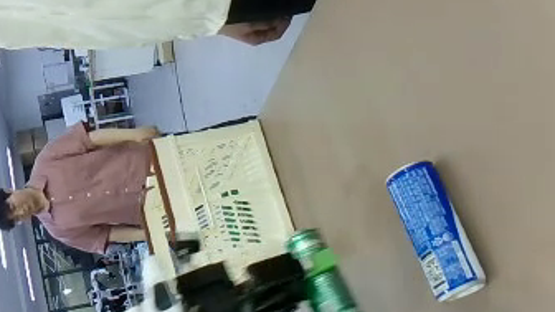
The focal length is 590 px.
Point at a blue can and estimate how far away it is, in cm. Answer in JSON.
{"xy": [433, 228], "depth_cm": 53.7}
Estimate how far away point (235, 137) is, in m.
1.043
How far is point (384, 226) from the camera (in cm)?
70.9
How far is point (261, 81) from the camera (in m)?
3.011
